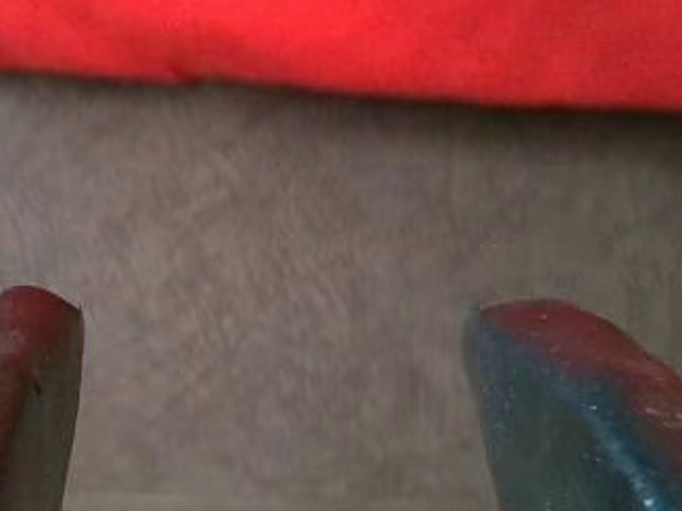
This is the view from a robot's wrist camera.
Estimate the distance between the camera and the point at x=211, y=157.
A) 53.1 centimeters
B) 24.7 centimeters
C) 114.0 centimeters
B
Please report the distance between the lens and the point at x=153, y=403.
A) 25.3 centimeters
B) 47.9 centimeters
A
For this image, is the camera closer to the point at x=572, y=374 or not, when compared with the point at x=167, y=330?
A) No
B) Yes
B
